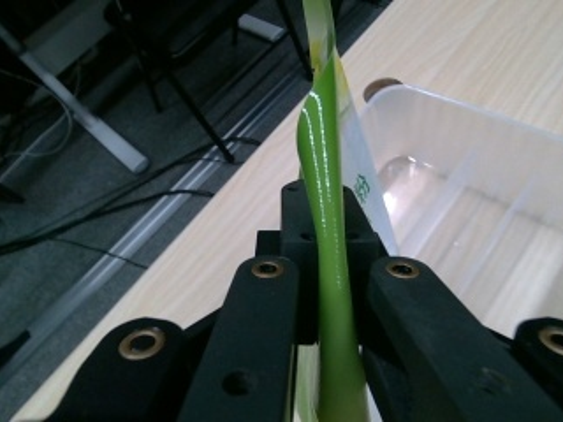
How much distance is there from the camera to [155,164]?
1.381 metres

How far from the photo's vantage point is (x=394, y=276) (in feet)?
0.245

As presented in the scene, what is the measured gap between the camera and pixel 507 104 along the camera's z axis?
0.404m

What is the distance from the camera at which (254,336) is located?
5.9 cm

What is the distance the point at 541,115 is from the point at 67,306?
4.249ft

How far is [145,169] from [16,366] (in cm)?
72.3

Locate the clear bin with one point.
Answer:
(521, 229)

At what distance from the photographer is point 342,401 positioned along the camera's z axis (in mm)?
77

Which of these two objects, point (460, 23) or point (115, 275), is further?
point (115, 275)

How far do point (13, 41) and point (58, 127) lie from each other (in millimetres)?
479

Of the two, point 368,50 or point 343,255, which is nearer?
point 343,255

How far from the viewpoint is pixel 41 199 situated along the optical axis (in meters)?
1.445

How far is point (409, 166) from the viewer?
1.301 feet

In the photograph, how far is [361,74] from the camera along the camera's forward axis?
0.479 metres

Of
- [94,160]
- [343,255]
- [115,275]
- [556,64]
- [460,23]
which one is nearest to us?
[343,255]

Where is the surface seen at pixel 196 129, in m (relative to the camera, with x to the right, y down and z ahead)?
(-0.313, -0.301, 1.412)

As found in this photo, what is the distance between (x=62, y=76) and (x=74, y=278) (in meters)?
0.895

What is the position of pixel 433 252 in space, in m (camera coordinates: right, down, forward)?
(0.140, 0.038, 0.349)
